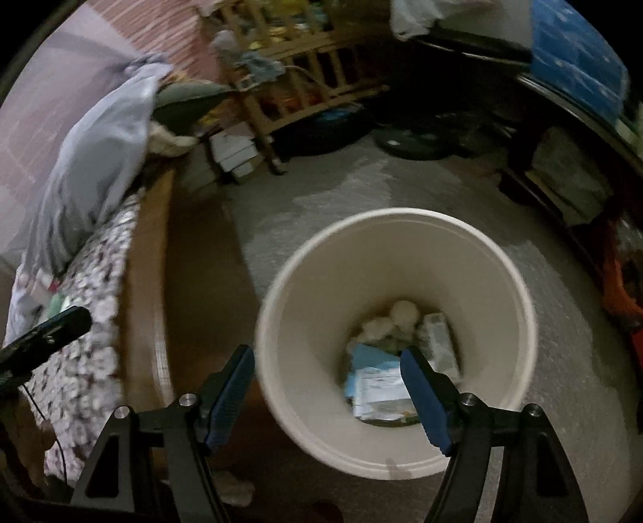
Operator: Could you estimate how far pixel (134, 383) is from the camera (millimetres)?
Robot: 153 millimeters
Operator: Looking at this photo, is pixel (114, 348) or pixel (308, 178) farther from where the picture was taken?
Robot: pixel (308, 178)
Operator: I want to know how far pixel (308, 178) is from pixel (291, 345). Report lengths in millimetres.
Robot: 817 millimeters
Operator: How far from the camera would you say pixel (536, 272) is (millimetres)?
Robot: 501 millimeters
Operator: Is pixel (488, 335) more remote from the camera than pixel (531, 257)? Reply YES or NO.
Robot: NO
Operator: How far away from the viewer does pixel (291, 345) sit (millimetres)?
Robot: 268 millimeters
Operator: Tell me the distance between pixel (531, 257) and pixel (134, 383). Report lengths in millimetres.
Robot: 859 millimeters
